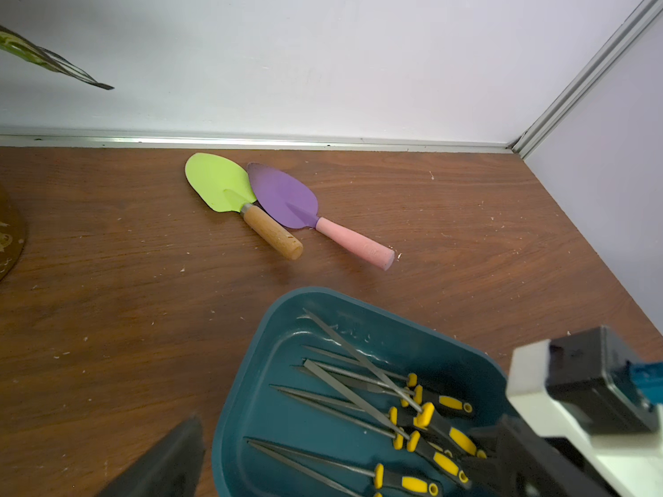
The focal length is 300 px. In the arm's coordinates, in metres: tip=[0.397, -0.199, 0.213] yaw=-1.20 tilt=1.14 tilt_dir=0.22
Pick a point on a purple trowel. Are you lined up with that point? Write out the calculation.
Purple trowel: at (287, 199)
Going straight down, the gripper lands at: (268, 469)
Gap right in the image ≈ -0.019 m (as if seen from straight overhead; perspective puts the point's pixel right of the landing spot)
Gap up in the image ≈ 0.268 m
Image right, in the arm's axes = (cos(yaw), sin(yaw)) = (cos(-1.20), sin(-1.20)) = (0.362, -0.932)
Image up, in the arm's axes = (-sin(yaw), cos(yaw)) = (0.932, 0.362)
Move = gap right × image right + gap up × image up = -0.019 × (0.362, -0.932) + 0.268 × (0.932, 0.362) = (0.243, 0.115) m
New position = tip + move = (0.397, -0.199) + (0.243, 0.115) = (0.640, -0.084) m
Distance to move = √(0.243² + 0.115²) = 0.269 m
Lined up (within 0.02 m)? 0.269 ≥ 0.02, so no
